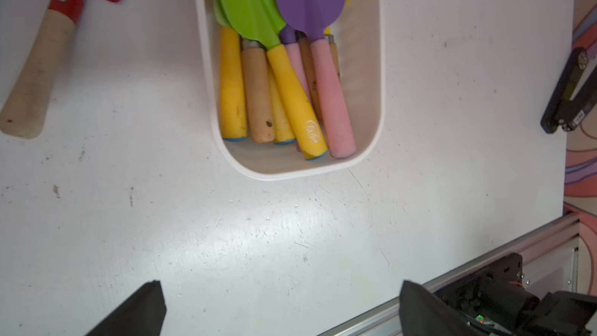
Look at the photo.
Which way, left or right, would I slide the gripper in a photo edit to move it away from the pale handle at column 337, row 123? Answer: Left.
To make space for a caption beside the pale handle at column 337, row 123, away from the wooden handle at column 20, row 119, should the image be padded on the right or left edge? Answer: Right.
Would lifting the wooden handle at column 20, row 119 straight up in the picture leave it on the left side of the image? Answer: Yes.
